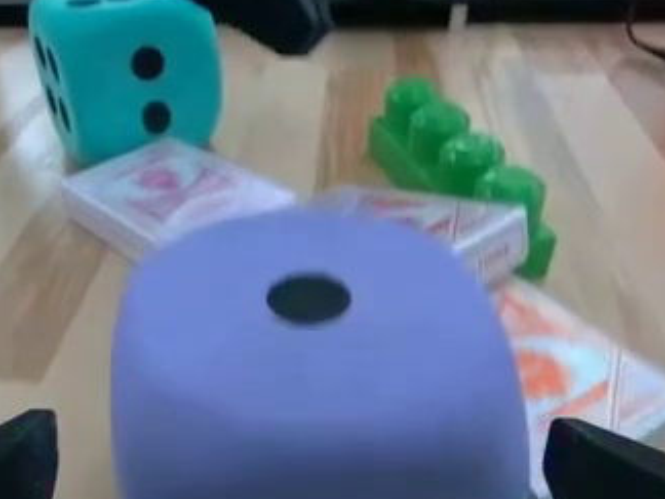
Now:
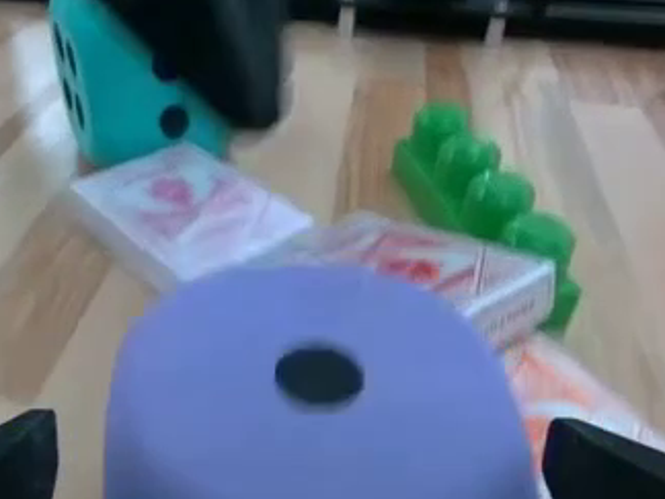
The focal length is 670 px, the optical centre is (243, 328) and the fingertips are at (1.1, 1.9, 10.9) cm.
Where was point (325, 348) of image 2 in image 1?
[315, 275]
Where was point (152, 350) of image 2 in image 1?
[150, 290]
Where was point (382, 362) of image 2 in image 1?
[369, 284]
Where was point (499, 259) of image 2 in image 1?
[474, 209]
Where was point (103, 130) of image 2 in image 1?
[89, 129]
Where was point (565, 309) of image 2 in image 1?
[542, 257]
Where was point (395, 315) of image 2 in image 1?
[379, 245]
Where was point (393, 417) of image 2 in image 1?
[380, 329]
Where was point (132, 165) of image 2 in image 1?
[119, 160]
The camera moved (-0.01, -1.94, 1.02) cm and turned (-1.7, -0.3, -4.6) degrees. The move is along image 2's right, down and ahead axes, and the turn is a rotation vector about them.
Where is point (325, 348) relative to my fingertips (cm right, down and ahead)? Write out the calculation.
In image 1: (315, 275)
Lens distortion: small
Corrected for the turn = (315, 275) rotated by (1.7, 0.3, 4.6) degrees = (324, 261)
Shift in y = 261 - 348 = -87 px
Pixels from centre = 261 - 328 = -67 px
Depth = (focal length × move down - pixels from centre × move ahead) / shift = (670 × (-1.94) - (-67) × 1.02) / (-87) = (-1299.8 - (-68.34)) / (-87) = -1231.46 / (-87) = 14.2 cm
Right of the camera = (x - centre x) × depth / focal length = (325 - 243) × 14.2 / 670 = 1.7 cm
Down from the camera = (y - centre y) × depth / focal length = (348 - 328) × 14.2 / 670 = 0.4 cm
From the fingertips = (right, down, depth) - fingertips = (1.7, 0.4, 14.2) - (1.1, 1.9, 10.9) = (0.6, -1.5, 3.3) cm
Is that point where the fingertips would close? no
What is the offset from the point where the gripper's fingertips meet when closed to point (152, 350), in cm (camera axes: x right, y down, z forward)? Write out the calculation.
In image 1: (150, 290)
Lens distortion: small
Corrected for the turn = (150, 290) rotated by (1.7, 0.3, 4.6) degrees = (158, 263)
Shift in y = 263 - 350 = -87 px
Pixels from centre = 263 - 328 = -65 px
Depth = (focal length × move down - pixels from centre × move ahead) / shift = (670 × (-1.94) - (-65) × 1.02) / (-87) = (-1299.8 - (-66.3)) / (-87) = -1233.5 / (-87) = 14.2 cm
Right of the camera = (x - centre x) × depth / focal length = (152 - 243) × 14.2 / 670 = -1.9 cm
Down from the camera = (y - centre y) × depth / focal length = (350 - 328) × 14.2 / 670 = 0.5 cm
From the fingertips = (right, down, depth) - fingertips = (-1.9, 0.5, 14.2) - (1.1, 1.9, 10.9) = (-3.0, -1.4, 3.3) cm
Is that point where the fingertips would close? no
